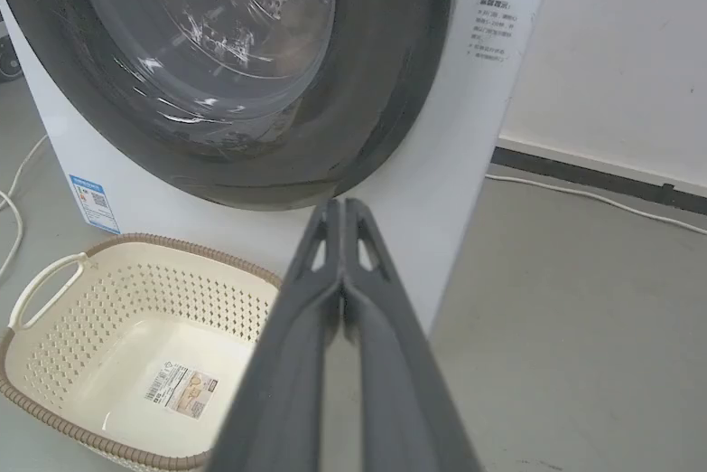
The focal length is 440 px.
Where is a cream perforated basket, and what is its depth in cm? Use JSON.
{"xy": [118, 365], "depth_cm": 60.4}
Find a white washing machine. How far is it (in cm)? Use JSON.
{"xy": [271, 13], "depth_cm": 42.9}
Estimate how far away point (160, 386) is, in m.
0.583
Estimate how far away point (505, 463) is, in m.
0.535
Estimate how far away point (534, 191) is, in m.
0.946
